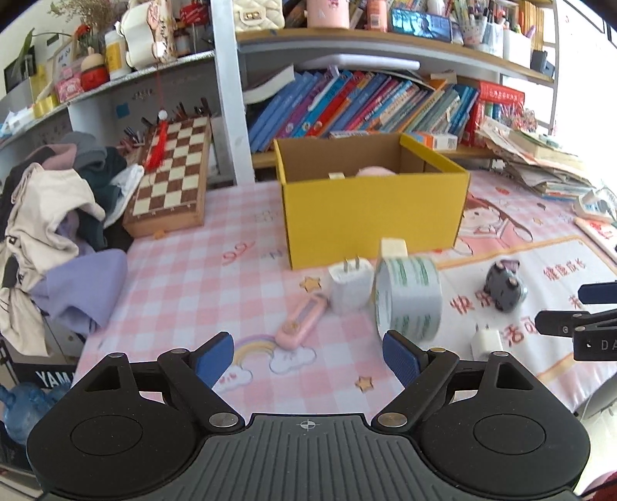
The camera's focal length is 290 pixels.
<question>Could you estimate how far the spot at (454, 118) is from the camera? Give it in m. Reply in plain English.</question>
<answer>The estimated depth of the spot at (454, 118) from the camera is 0.655 m.</answer>
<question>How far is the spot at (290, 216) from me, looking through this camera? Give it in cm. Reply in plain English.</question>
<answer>The spot at (290, 216) is at a depth of 31.6 cm.</answer>
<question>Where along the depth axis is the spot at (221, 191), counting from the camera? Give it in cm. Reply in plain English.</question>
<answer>The range from the camera to the spot at (221, 191) is 58.1 cm.</answer>
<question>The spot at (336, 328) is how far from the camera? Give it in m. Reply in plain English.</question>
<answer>The camera sees the spot at (336, 328) at a depth of 0.293 m.</answer>
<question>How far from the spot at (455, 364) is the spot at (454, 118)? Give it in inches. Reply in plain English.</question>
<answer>The straight-line distance between the spot at (454, 118) and the spot at (455, 364) is 31.9 in.</answer>
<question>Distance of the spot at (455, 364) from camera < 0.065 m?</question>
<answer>no</answer>
